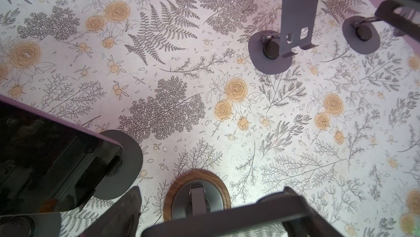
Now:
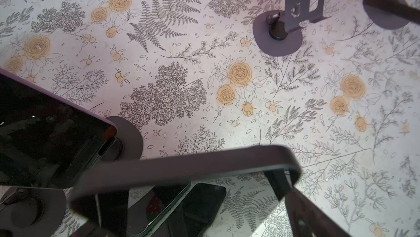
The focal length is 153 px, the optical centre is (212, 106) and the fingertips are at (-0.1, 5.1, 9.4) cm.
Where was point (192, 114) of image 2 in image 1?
[191, 128]
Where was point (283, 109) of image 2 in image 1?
[274, 124]
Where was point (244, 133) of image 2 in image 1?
[240, 146]
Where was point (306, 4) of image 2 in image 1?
[298, 32]
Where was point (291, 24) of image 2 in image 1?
[285, 49]
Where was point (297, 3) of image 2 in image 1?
[290, 31]
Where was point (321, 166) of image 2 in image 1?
[306, 175]
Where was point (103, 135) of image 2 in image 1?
[109, 155]
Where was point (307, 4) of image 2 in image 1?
[299, 33]
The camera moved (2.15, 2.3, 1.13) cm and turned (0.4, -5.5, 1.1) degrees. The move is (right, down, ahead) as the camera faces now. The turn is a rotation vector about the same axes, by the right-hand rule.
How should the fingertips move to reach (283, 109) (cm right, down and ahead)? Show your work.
Match in image 1: (274, 124)
Lens distortion: small, but non-square pixels can throw off triangulation
Depth ≈ 23.5 cm
Right of the camera = (x - centre x) × depth / focal length = (283 - 212) × 23.5 / 153 = 10.9 cm
Down from the camera = (y - centre y) × depth / focal length = (109 - 106) × 23.5 / 153 = 0.5 cm
From the fingertips = (right, down, depth) - fingertips = (10.9, 0.5, 23.5) - (-0.1, 5.1, 9.4) = (11.0, -4.6, 14.1) cm
If I closed now, would that point be between the fingertips? no
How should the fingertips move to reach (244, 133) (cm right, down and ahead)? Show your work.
Match in image 1: (240, 146)
Lens distortion: small
Without the rotation = (240, 146) rotated by (-0.4, 5.5, -1.1) degrees = (256, 147)
Disparity in y = 147 - 133 = 14 px
Pixels from centre = 147 - 106 = 41 px
Depth = (focal length × move down - pixels from centre × move ahead) / disparity = (153 × 2.3 - 41 × 1.13) / 14 = (351.9 - 46.33) / 14 = 305.57 / 14 = 21.8 cm
Right of the camera ≈ 4.6 cm
Down from the camera ≈ 3.5 cm
From the fingertips = (right, down, depth) - fingertips = (4.6, 3.5, 21.8) - (-0.1, 5.1, 9.4) = (4.7, -1.6, 12.4) cm
If I closed now, would that point be between the fingertips? no
